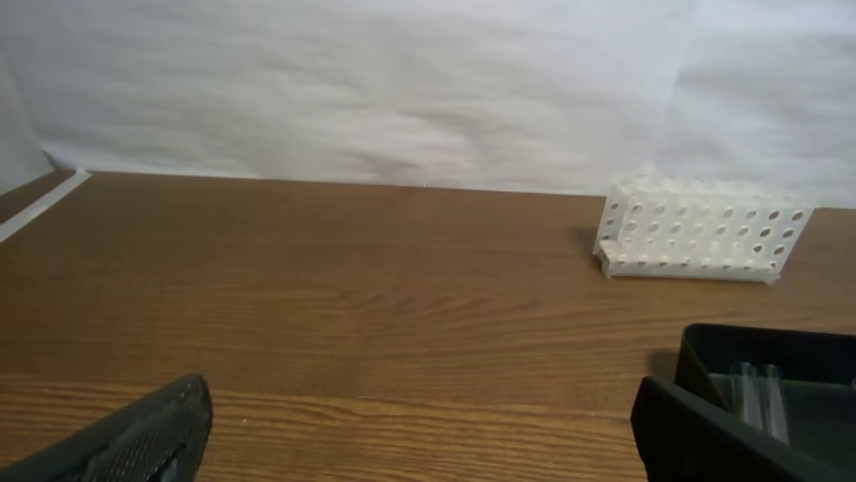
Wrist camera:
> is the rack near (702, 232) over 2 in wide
Yep.
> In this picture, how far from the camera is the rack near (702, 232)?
43.7 cm.
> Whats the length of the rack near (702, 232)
19.3 cm.
